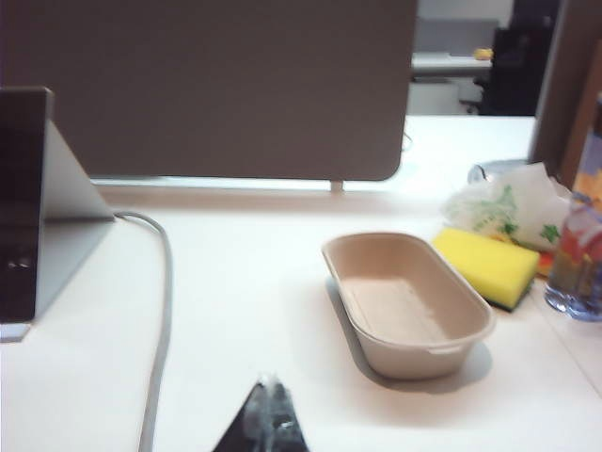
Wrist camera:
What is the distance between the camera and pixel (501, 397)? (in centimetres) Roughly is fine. 31 cm
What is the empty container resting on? The white table
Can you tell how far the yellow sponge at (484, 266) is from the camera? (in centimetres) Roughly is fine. 42 cm
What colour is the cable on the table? The cable is grey.
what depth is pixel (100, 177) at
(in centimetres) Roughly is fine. 73 cm
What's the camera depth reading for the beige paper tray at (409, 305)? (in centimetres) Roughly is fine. 41 cm
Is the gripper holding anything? No, the gripper does not appear to be holding anything.
